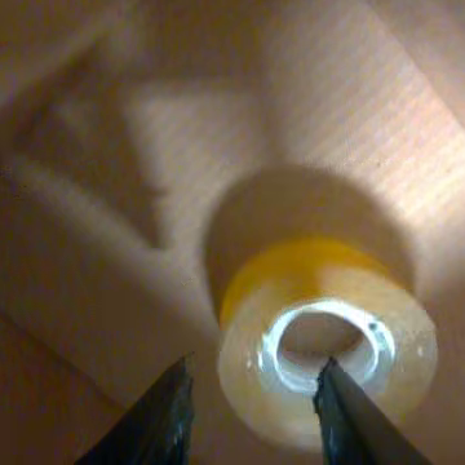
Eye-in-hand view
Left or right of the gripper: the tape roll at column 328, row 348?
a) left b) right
b)

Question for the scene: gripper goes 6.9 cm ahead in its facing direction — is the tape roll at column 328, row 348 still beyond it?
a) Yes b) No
b)

